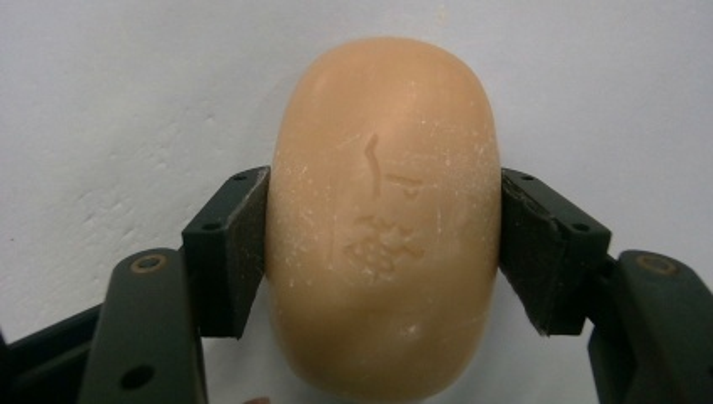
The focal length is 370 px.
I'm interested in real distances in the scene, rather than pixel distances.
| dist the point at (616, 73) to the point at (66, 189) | 17.3 centimeters. |
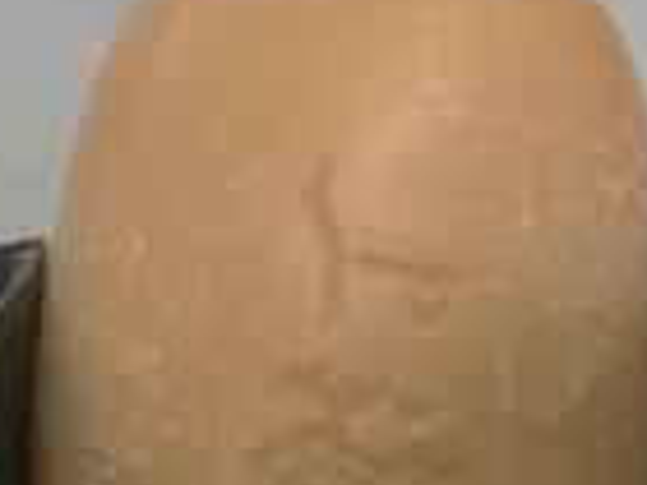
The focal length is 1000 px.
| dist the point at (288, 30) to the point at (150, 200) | 2.0 centimeters. |
